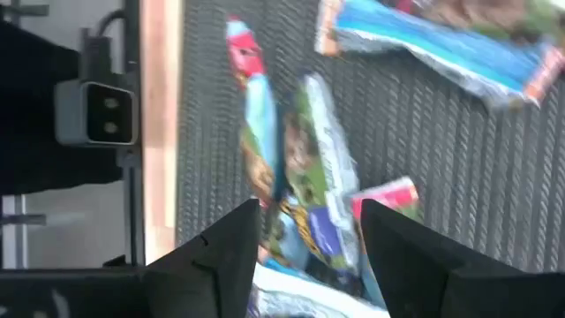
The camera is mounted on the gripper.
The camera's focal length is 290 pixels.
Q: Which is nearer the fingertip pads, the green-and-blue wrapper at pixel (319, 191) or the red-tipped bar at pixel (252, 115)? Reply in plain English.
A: It would be the green-and-blue wrapper.
